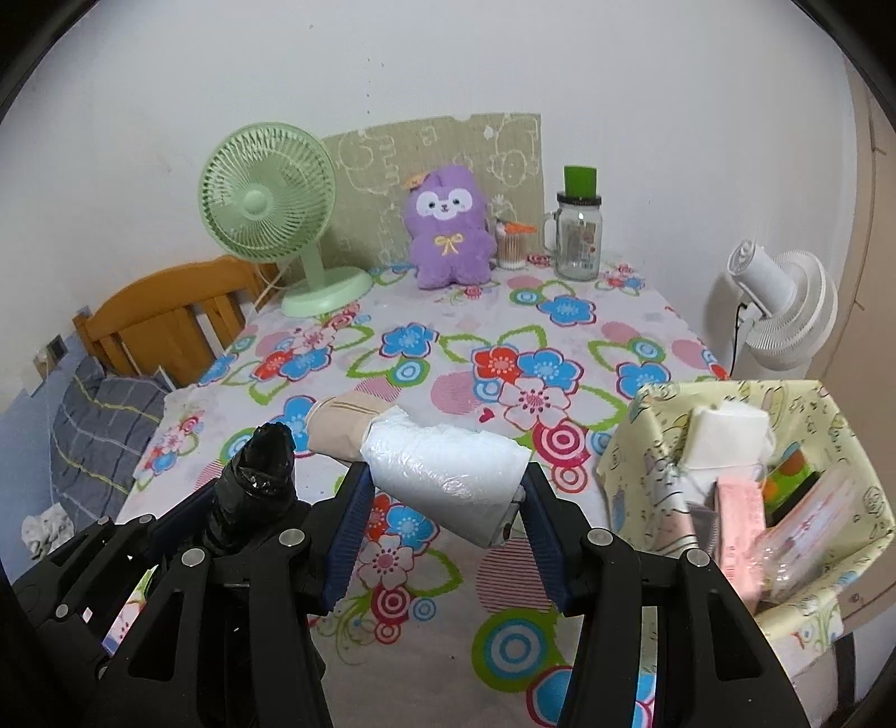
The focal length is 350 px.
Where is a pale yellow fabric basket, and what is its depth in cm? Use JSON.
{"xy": [644, 443], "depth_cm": 15.9}
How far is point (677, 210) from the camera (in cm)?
53.5
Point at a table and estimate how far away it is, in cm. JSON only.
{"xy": [560, 314], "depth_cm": 44.1}
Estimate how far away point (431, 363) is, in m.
0.388
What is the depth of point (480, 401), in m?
0.331
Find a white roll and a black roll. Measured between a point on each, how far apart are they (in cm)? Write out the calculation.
White roll: pixel (448, 465), depth ≈ 10.8 cm
Black roll: pixel (258, 476), depth ≈ 10.4 cm
Difference across the image ≈ 6.6 cm
Depth difference = 10.8 - 10.4 = 0.4 cm
Distance = √(difference across the image² + depth difference²) = √(6.6² + 0.4²) = 6.6 cm
